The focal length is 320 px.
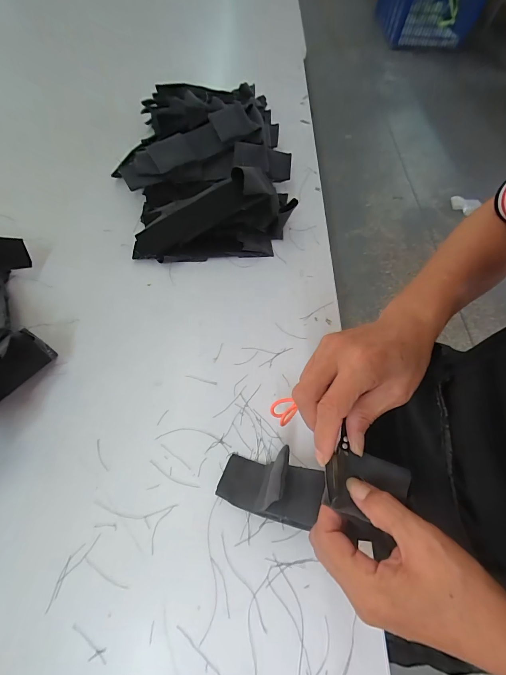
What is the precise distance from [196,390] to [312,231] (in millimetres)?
304

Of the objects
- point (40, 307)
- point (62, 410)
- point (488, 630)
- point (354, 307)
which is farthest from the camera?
point (354, 307)

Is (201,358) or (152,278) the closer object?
(201,358)

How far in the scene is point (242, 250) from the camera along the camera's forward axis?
0.450m

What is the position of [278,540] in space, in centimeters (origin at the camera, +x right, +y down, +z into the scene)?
(2.4, 18.7, 29.1)

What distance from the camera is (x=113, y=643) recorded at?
25.5 centimetres

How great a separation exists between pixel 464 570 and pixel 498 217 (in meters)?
0.287

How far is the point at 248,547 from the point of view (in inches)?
11.37

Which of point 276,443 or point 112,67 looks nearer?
point 276,443

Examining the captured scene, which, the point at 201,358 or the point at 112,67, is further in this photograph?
the point at 112,67

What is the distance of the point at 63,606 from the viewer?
0.869 feet

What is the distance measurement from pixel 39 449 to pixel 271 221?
39.5 centimetres

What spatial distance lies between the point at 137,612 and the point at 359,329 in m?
0.296

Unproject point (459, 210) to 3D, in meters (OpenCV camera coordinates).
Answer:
(1.080, -0.661, 1.652)

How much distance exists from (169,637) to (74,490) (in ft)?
0.494

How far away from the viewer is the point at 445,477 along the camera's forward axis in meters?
0.283

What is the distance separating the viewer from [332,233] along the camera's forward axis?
1480 millimetres

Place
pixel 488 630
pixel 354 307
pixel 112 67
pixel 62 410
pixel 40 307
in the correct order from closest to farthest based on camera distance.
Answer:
pixel 488 630
pixel 62 410
pixel 40 307
pixel 112 67
pixel 354 307

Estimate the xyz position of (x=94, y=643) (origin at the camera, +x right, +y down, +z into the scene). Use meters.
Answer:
(-0.128, 0.246, 0.254)

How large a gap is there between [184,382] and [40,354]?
15.4 cm

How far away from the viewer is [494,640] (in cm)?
15.6

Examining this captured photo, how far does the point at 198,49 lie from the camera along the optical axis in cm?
68.9

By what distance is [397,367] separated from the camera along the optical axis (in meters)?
0.209
